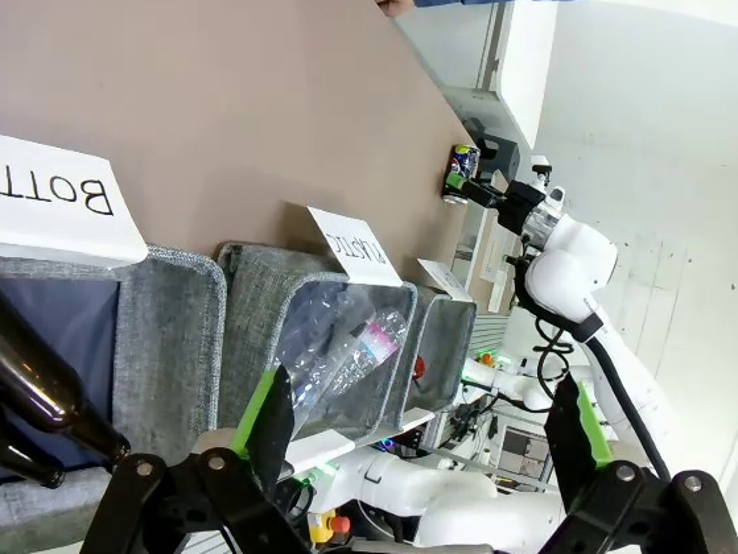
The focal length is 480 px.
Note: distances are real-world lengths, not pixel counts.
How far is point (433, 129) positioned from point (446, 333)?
0.406 m

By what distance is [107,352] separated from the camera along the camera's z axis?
349mm

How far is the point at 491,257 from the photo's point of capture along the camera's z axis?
2.074 metres

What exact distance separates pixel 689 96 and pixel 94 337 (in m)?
3.196

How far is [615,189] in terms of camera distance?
3.281 metres

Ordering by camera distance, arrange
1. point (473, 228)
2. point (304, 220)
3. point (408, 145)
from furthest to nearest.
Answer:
point (473, 228), point (408, 145), point (304, 220)

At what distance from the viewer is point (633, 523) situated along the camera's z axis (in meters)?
0.084

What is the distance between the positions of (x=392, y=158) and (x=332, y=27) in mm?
247

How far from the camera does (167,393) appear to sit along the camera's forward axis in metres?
0.365

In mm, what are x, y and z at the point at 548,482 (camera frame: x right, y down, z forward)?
(1096, 1273, 2628)

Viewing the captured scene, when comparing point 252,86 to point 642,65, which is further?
point 642,65

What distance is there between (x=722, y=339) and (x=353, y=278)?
356.6 centimetres

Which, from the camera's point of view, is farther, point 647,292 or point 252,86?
point 647,292

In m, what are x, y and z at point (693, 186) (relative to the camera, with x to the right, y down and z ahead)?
(2.444, -0.678, 2.990)

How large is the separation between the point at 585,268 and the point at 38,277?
2.475ft

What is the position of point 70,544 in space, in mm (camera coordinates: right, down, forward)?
(-236, 209, 282)

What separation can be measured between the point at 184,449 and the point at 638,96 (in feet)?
10.535

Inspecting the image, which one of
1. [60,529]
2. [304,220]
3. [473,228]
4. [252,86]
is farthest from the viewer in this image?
[473,228]

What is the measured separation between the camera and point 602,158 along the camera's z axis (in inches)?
131.42

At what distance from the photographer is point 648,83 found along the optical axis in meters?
2.432

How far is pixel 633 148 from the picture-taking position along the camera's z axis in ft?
10.588

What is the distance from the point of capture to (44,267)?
0.930 ft
